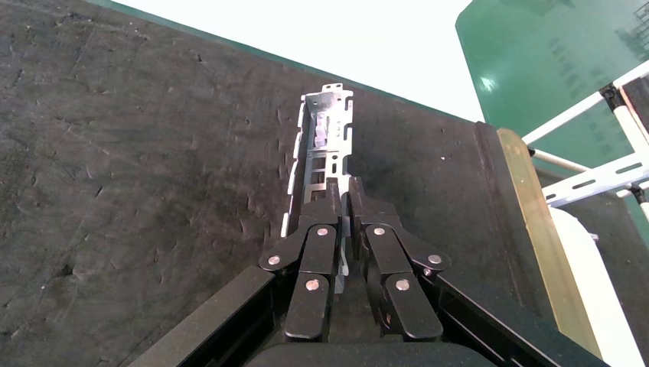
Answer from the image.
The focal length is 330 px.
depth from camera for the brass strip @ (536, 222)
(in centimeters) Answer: about 27.5 cm
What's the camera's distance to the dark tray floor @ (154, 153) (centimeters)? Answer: about 17.4 cm
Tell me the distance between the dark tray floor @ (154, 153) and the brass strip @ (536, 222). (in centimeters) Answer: about 28.9 cm
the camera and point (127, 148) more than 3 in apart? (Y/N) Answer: Y
